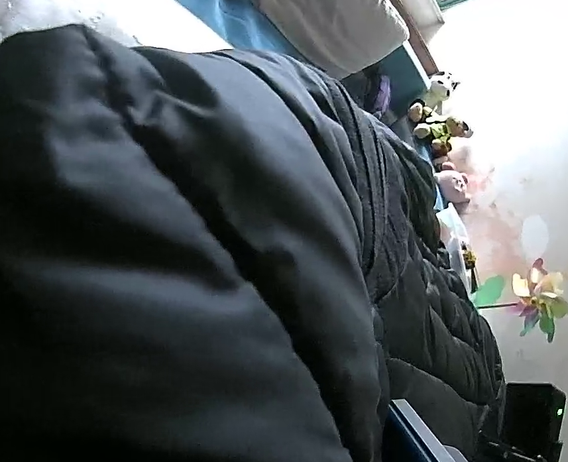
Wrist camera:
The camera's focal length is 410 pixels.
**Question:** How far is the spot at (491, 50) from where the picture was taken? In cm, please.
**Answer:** Estimated at 195 cm.

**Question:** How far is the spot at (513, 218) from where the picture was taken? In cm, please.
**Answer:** Estimated at 159 cm.

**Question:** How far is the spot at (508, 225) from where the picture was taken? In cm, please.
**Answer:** Estimated at 160 cm.

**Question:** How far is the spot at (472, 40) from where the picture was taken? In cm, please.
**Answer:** Estimated at 204 cm.

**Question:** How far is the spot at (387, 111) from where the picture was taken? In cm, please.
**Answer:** Estimated at 183 cm.

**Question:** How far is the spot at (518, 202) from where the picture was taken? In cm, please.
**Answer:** Estimated at 160 cm.

